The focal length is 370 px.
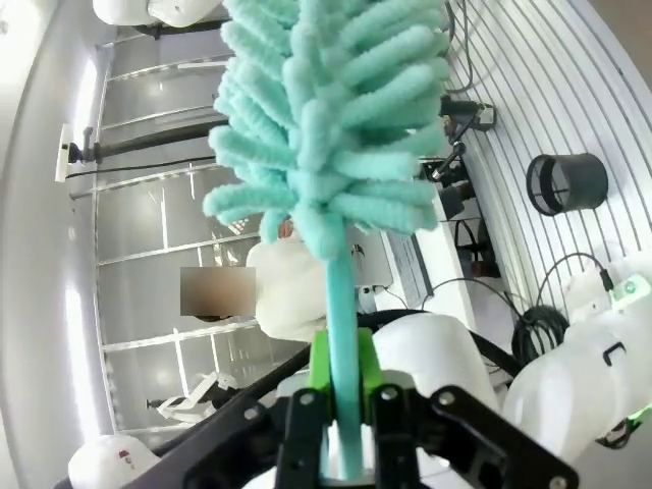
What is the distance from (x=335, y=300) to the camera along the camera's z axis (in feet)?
0.40

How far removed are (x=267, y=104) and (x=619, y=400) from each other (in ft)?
1.24

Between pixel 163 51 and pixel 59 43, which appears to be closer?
pixel 59 43

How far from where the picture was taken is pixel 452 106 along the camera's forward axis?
0.50m

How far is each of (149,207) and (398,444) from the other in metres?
2.73

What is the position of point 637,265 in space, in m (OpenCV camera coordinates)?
(0.400, 0.017, 0.348)

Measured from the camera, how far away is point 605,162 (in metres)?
0.39

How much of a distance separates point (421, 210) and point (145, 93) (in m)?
3.51

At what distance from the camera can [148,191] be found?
2.49 metres

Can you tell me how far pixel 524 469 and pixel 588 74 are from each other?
0.53 metres

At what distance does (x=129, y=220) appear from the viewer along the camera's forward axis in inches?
94.19

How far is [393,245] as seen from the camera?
93.3cm

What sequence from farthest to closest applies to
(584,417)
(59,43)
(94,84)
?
(94,84) > (59,43) > (584,417)

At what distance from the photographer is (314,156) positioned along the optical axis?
0.11m

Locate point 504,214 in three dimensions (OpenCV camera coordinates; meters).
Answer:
(0.340, -0.072, 0.638)

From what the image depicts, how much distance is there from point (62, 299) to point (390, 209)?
259.3 cm

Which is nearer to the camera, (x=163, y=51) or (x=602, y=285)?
(x=602, y=285)

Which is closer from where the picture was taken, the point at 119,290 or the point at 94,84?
the point at 119,290

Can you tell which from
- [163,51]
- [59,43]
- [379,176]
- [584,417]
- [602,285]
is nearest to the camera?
[379,176]

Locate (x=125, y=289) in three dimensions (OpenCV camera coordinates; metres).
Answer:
(-1.377, 0.259, 2.243)

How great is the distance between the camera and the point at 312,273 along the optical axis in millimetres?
1503

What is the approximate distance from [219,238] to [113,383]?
126.1cm

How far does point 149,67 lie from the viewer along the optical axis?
2.93 meters
